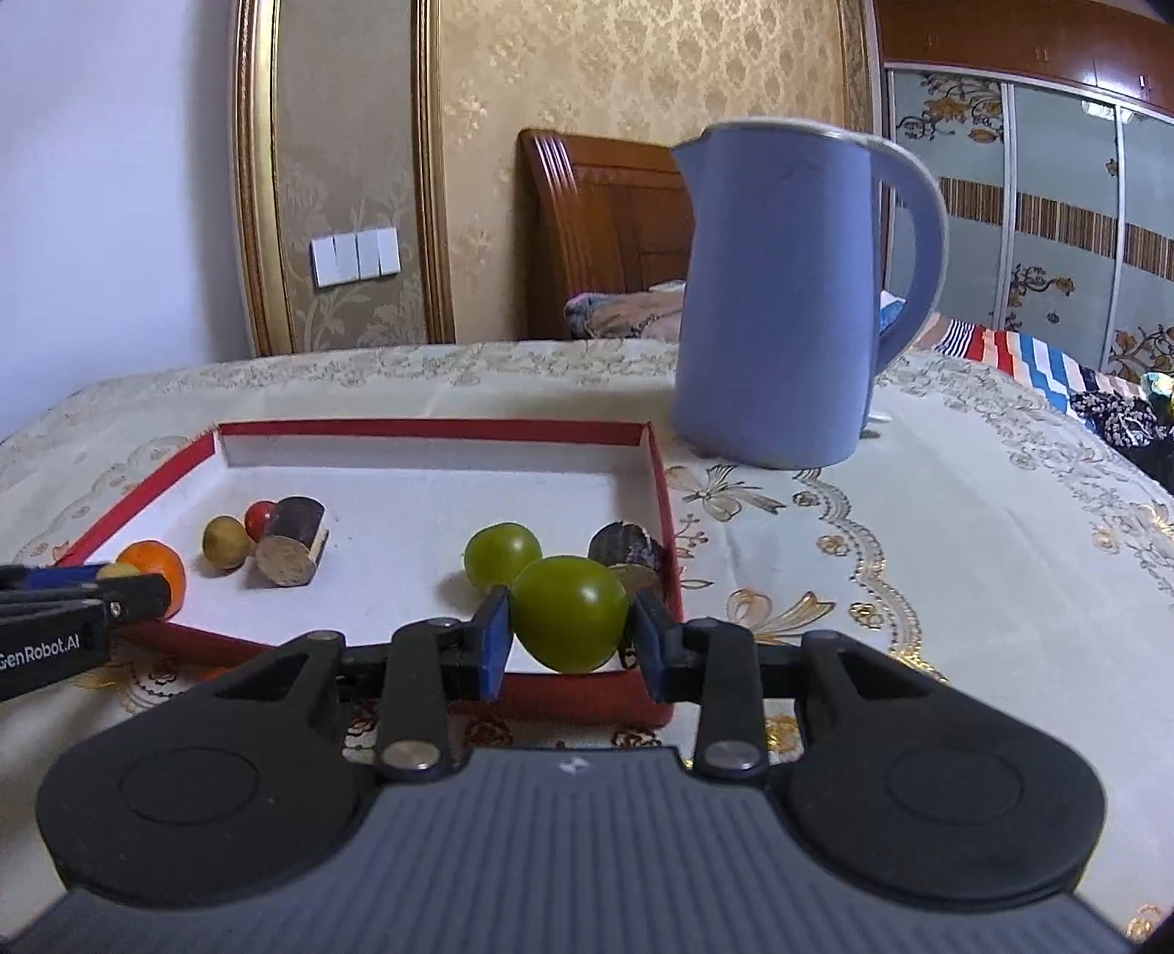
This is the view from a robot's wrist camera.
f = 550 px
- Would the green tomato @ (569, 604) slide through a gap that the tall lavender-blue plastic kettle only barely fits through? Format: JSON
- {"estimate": "yes"}
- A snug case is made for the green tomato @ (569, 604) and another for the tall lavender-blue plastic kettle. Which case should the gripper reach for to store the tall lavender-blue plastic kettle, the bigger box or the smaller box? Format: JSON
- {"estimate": "the bigger box"}
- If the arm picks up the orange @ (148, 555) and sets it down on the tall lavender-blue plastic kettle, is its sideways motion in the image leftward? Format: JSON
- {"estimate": "no"}
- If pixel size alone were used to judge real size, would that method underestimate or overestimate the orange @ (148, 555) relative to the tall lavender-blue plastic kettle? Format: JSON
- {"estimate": "overestimate"}
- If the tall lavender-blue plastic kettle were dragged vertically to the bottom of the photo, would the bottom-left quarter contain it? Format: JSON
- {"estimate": "no"}
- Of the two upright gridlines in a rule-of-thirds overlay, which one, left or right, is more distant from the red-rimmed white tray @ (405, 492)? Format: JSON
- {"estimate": "right"}
